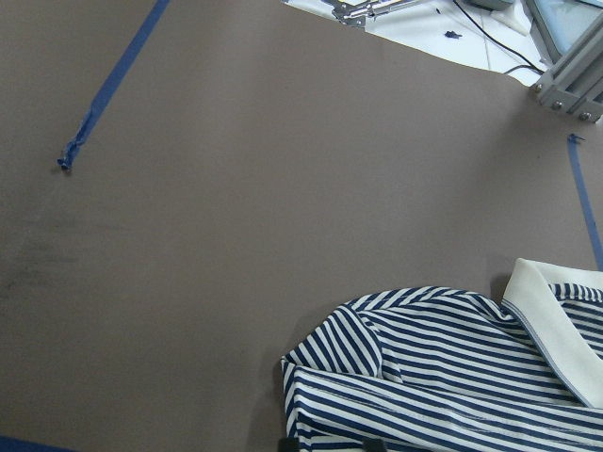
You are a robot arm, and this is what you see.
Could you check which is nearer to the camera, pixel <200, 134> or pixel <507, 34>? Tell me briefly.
Comparing pixel <200, 134> and pixel <507, 34>, the smaller distance from the camera belongs to pixel <200, 134>.
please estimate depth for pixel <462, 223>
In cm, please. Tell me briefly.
Pixel <462, 223> sits 33.0 cm from the camera.
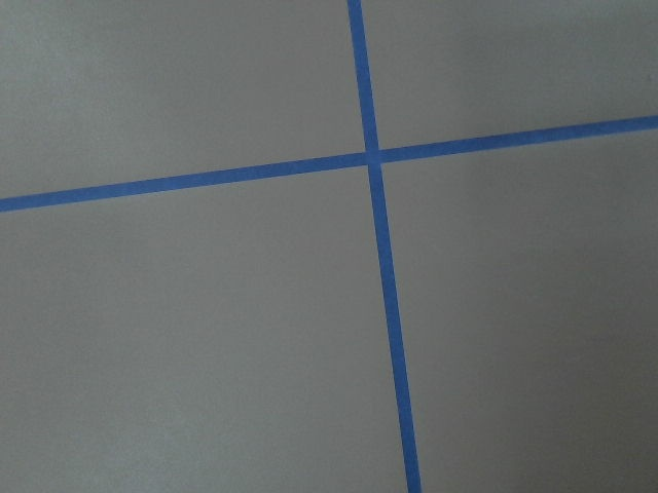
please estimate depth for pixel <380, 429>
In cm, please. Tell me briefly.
Pixel <380, 429> sits 35.5 cm from the camera.
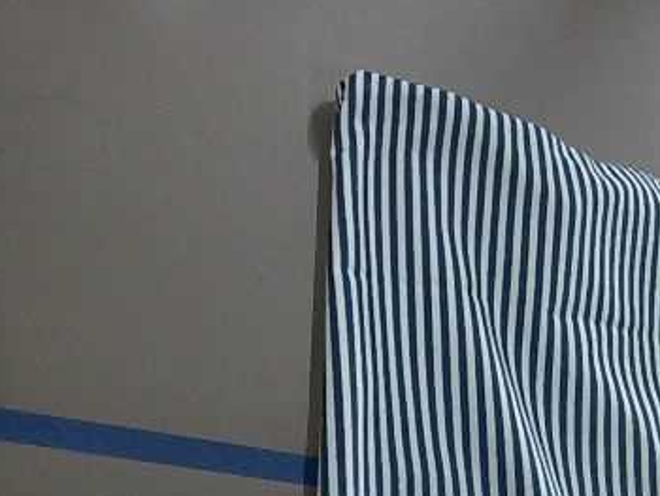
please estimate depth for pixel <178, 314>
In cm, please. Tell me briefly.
Pixel <178, 314> sits 30.7 cm from the camera.
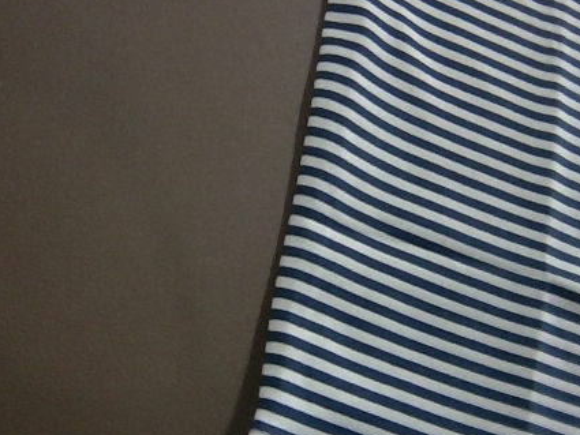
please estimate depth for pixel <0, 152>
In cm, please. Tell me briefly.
Pixel <0, 152> sits 17.5 cm from the camera.
